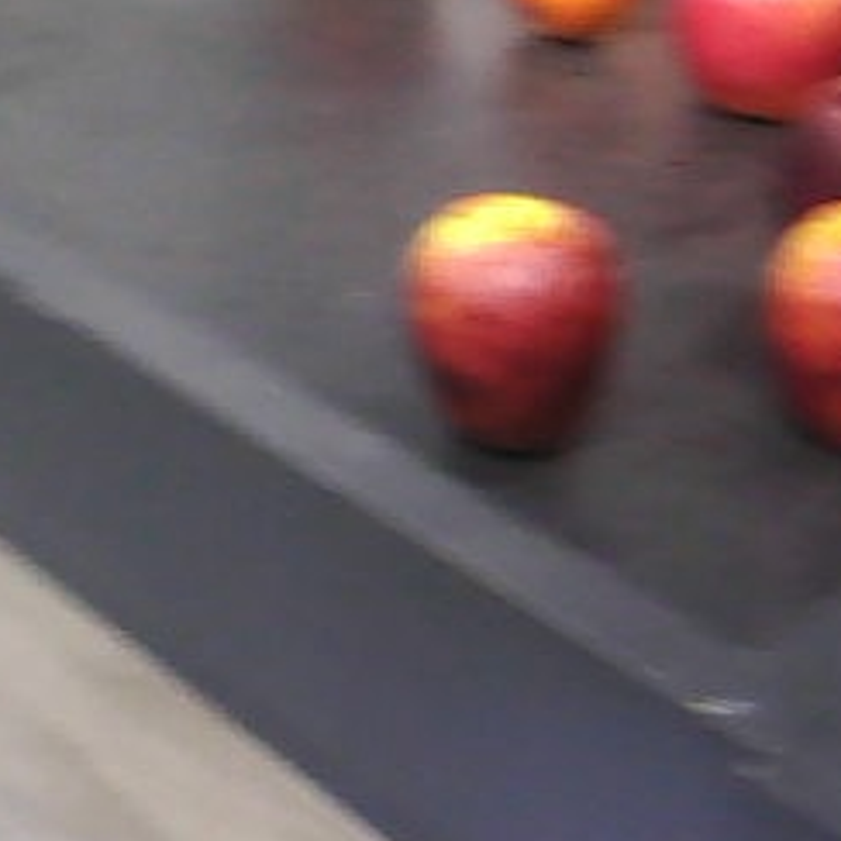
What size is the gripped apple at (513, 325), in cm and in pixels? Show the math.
Physical size ≈ 8.8 cm
Edges: (513, 194), (513, 453)
Size in pixels = 453 - 194 = 259 px
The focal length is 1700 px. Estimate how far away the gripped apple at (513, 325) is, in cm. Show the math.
Depth = focal length × physical size / size in pixels = 1700 × 8.8 / 259 = 57.8 cm
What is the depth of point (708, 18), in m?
0.843
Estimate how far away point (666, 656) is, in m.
0.399
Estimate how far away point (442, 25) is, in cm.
97.8
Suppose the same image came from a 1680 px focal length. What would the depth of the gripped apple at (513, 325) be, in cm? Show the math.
Depth = focal length × physical size / size in pixels = 1680 × 8.8 / 259 = 57.1 cm
